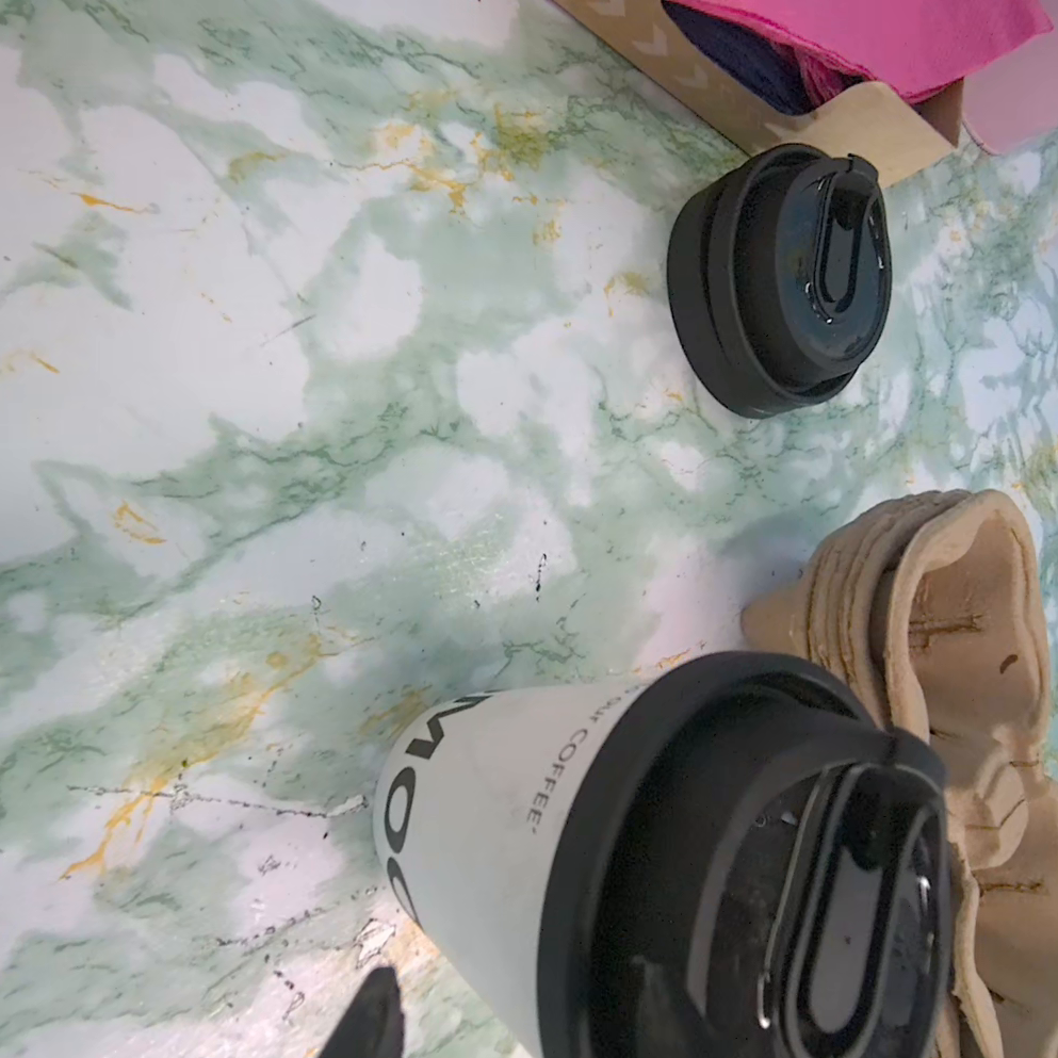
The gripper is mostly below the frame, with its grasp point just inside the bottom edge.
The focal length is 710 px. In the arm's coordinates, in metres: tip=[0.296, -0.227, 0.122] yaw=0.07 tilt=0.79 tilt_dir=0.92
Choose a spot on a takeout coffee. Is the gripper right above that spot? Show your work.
Takeout coffee: pixel (481, 844)
Where the gripper would land: (271, 838)
Offset right in the picture ≈ 0.016 m
Offset up in the picture ≈ 0.011 m
Picture right, in the arm's axes = (cos(yaw), sin(yaw)) = (cos(0.07), sin(0.07)) = (0.998, 0.070)
Picture up, in the arm's axes = (-sin(yaw), cos(yaw)) = (-0.070, 0.998)
Move = offset right × picture right + offset up × picture up = 0.016 × (0.998, 0.070) + 0.011 × (-0.070, 0.998) = (0.015, 0.012) m
New position = tip + move = (0.296, -0.227) + (0.015, 0.012) = (0.311, -0.215) m
Distance to move = √(0.015² + 0.012²) = 0.019 m
Lined up (within 0.02 m)? 0.019 < 0.02, so yes
